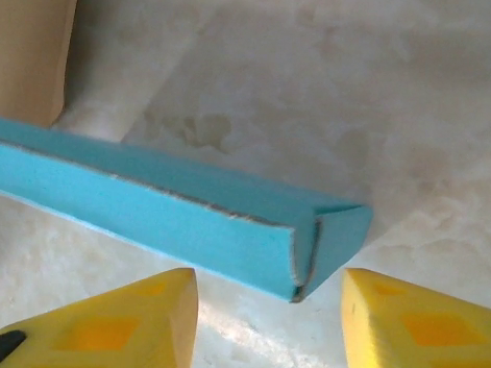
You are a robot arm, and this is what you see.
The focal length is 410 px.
on the wrist cam picture how far up or down is the brown box @ 3,8 from where the fingers aim
Report lengths in cm. Answer in a sentence. The vertical component of the brown box @ 3,8's offset from the gripper axis, in the wrist image, is 1.1cm up.
Looking down the gripper's axis, how far ahead of the tips is the brown box @ 3,8? Report lengths in cm. Answer in a sentence. The approach depth from the fingertips to the brown box @ 3,8 is about 33.6cm.
Robot, how far forward along the gripper's axis is the paper box @ 161,217 from your fingertips? Report lengths in cm. Answer in a sentence. Along the tool axis, the paper box @ 161,217 sits beyond the tool tip by 5.7cm.
sideways offset the brown box @ 3,8 vs gripper
Report lengths in cm. Answer in a sentence. I need to move sideways to line up with the brown box @ 3,8, and the move is 25.2cm left.
Is the tool tip left of the paper box @ 161,217? Write 1 for yes and 0 for no. 0
